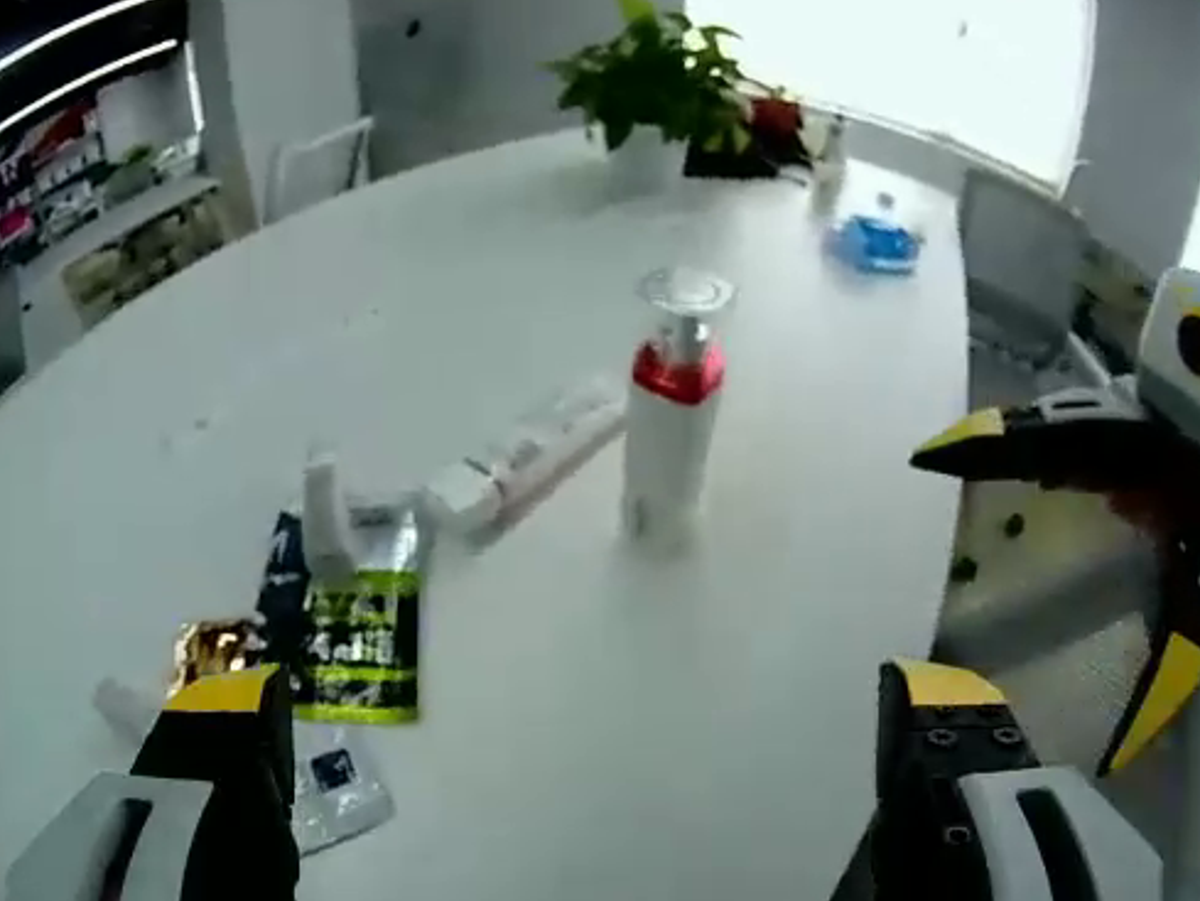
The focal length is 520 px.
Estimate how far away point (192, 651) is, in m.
0.253
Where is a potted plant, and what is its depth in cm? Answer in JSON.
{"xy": [658, 84], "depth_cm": 70.6}
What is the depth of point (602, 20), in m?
1.736
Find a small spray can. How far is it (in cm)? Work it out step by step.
Pixel: (676, 374)
Edge pixels: (629, 402), (715, 411)
Apparent span = √((715 − 629)² + (411 − 402)²) = 86 px
Physical span ≈ 4.0 cm
Depth = focal length × physical span ÷ apparent span = 520 × 4.0 ÷ 86 = 24.2 cm
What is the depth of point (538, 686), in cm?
25.4
